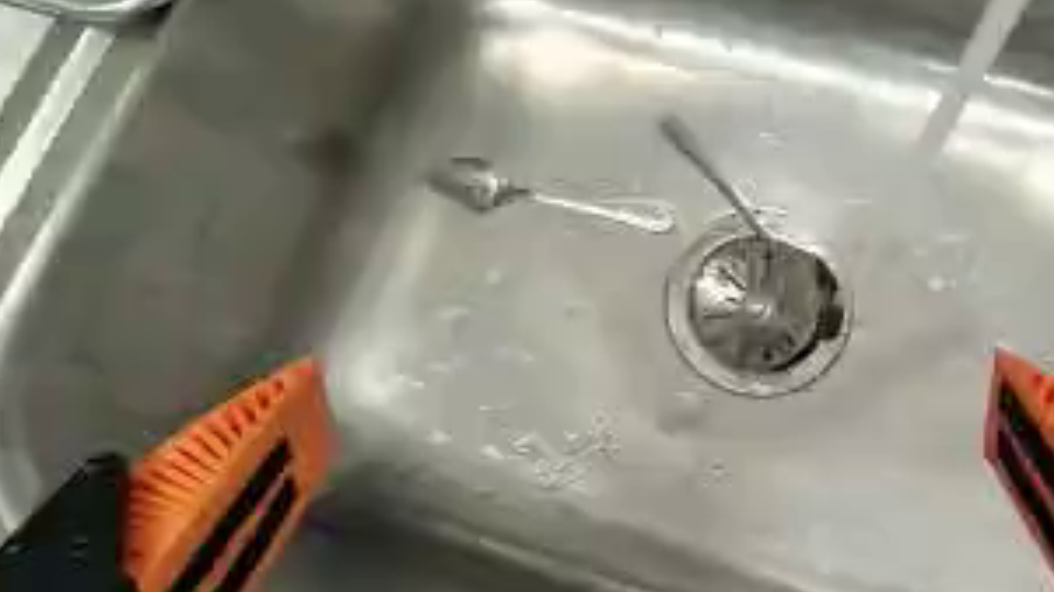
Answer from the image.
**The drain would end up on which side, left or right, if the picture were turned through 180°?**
left

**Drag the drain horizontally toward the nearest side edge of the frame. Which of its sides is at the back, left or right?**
left

